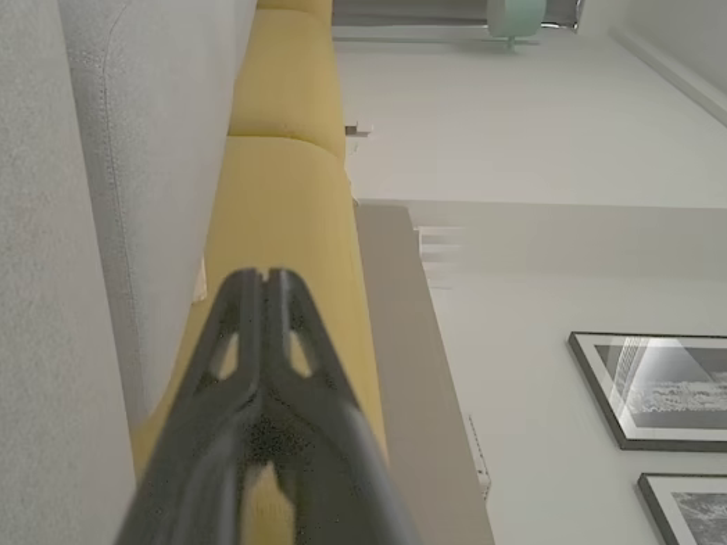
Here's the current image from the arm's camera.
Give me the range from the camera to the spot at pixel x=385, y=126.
About 2.66 m

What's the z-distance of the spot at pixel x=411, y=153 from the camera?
About 2.47 m

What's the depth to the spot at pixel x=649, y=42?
About 3.69 m

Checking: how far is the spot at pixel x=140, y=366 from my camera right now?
About 0.79 m

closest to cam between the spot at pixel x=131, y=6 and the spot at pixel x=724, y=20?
The spot at pixel x=131, y=6

